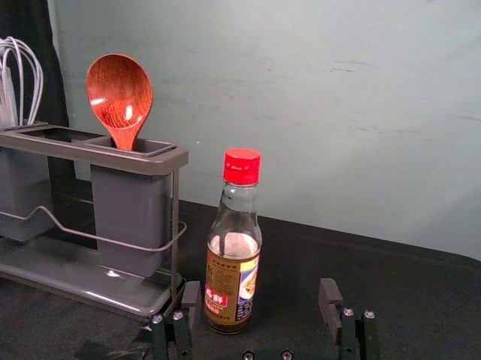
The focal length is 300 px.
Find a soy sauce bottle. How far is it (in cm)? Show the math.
Location: (239, 204)
Edges: (207, 238), (261, 244)
Size in pixels = √((261 - 207)² + (244 - 238)²) = 54 px
Actual size ≈ 4.7 cm
Depth = focal length · actual size / size in pixels = 300 · 4.7 / 54 = 26.1 cm
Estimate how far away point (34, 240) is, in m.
0.369
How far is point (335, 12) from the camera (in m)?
0.669
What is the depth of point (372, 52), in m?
0.678
